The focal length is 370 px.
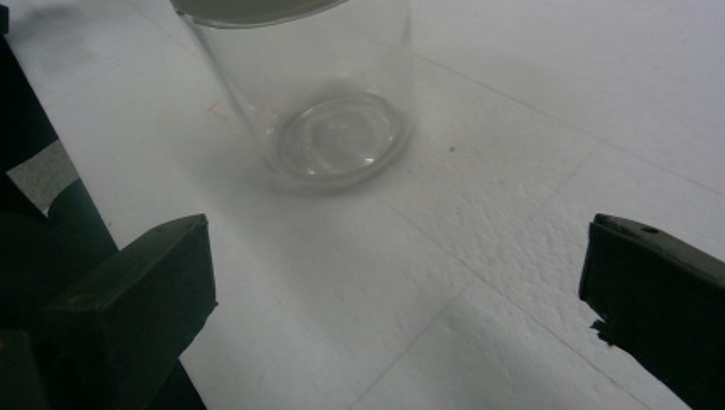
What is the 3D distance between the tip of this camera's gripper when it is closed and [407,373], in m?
0.059

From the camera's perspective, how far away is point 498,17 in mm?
241

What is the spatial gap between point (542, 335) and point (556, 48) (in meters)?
0.168

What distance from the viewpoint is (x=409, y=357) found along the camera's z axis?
137 mm

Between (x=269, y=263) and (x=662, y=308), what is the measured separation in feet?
0.461

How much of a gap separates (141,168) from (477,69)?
20.7cm

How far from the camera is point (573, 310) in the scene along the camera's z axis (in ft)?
0.445

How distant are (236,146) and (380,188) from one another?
0.303 feet

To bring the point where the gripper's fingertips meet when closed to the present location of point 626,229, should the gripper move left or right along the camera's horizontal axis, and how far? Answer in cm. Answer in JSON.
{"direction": "right", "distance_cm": 4.6}

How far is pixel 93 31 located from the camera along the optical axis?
0.328 metres

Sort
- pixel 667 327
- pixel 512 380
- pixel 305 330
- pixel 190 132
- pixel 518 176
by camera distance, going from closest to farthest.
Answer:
1. pixel 667 327
2. pixel 512 380
3. pixel 305 330
4. pixel 518 176
5. pixel 190 132

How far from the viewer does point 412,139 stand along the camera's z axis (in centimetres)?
19.5

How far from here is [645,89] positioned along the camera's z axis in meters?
0.187

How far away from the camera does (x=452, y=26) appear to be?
24.4 centimetres

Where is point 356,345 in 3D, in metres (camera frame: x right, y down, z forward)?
(-0.002, 0.054, 0.142)

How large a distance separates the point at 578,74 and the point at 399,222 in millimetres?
132

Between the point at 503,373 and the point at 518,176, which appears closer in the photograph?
the point at 503,373

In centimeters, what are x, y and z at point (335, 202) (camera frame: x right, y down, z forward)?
(-1.3, -0.1, 18.1)

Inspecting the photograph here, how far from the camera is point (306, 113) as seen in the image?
21.5 cm

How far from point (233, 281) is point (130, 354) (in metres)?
0.109

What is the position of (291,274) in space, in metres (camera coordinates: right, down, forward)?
(-0.031, 0.031, 0.164)

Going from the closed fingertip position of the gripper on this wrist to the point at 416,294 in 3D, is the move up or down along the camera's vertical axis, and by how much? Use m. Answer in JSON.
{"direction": "down", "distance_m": 0.030}

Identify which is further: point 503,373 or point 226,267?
point 226,267

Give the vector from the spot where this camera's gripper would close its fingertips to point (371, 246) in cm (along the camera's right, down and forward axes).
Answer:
(-0.4, 1.2, 5.2)

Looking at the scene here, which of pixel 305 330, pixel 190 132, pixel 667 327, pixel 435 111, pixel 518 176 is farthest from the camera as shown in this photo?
pixel 190 132

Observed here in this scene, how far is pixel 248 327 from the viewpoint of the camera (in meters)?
0.154

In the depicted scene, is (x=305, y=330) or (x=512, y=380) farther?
(x=305, y=330)
